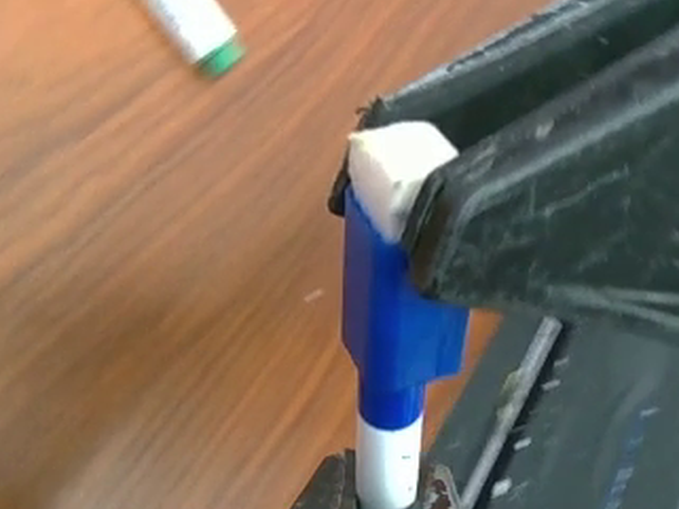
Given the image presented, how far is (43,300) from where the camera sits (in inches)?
8.45

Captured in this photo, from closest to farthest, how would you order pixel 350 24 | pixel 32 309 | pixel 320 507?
pixel 320 507, pixel 32 309, pixel 350 24

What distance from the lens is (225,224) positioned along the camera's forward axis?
10.08 inches

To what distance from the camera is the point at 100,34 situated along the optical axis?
0.245 meters

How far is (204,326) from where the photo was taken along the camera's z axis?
242 millimetres

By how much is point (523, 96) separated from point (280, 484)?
0.181 metres

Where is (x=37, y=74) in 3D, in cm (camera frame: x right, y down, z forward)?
(-7.8, -4.6, 23.0)

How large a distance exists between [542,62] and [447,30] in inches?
10.81

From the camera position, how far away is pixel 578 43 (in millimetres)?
92

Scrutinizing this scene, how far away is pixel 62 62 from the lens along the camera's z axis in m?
0.235

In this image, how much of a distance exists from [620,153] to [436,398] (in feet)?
0.737

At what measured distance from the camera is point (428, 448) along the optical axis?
0.290 metres

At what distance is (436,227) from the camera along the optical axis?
82 millimetres

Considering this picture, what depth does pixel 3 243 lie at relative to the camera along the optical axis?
0.212 m

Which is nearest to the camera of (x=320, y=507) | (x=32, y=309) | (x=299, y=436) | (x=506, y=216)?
(x=506, y=216)

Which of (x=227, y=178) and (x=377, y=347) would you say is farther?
(x=227, y=178)

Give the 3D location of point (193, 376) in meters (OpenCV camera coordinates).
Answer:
(-0.041, 0.035, 0.236)

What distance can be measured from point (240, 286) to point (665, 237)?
6.92 inches

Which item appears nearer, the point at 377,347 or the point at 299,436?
the point at 377,347

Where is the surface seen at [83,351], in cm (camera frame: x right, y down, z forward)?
(-6.5, 2.5, 21.7)

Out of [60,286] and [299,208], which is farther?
[299,208]

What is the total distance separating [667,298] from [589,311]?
1.2 centimetres

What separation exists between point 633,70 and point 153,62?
7.65 inches
